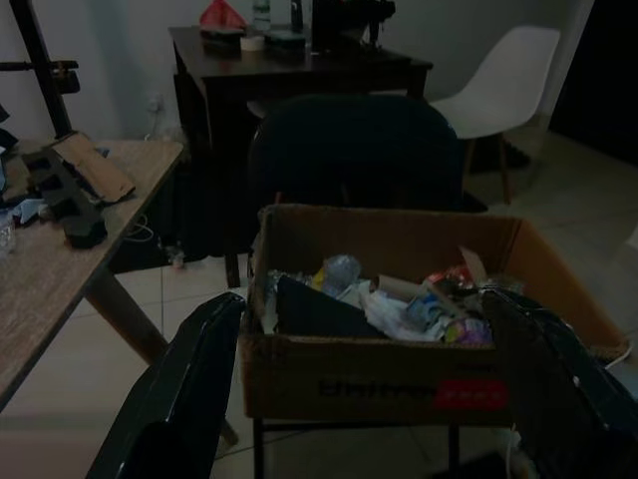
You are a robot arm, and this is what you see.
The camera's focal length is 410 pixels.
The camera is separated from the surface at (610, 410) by 6.6 centimeters.
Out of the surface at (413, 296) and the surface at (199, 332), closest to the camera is the surface at (199, 332).
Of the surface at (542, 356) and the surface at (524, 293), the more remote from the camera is the surface at (524, 293).
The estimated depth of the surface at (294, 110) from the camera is 79.1 centimeters.
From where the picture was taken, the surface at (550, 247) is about 67.6 centimeters away.
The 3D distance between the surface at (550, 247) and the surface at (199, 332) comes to 71.6 centimeters.
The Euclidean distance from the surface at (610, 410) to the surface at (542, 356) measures 1.6 centimeters.
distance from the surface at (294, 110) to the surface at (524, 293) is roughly 54.1 centimeters
